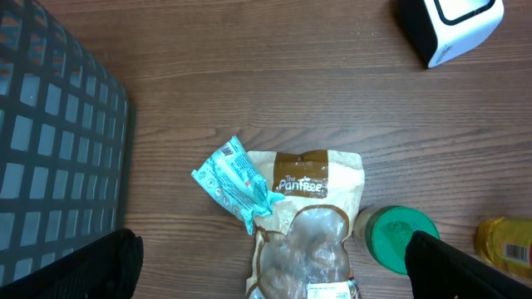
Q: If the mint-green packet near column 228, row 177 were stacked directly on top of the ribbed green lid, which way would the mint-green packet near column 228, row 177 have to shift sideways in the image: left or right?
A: Right.
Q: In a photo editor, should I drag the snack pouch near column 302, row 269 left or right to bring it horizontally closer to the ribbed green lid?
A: Right.
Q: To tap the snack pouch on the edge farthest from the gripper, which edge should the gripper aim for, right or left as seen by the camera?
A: Right.
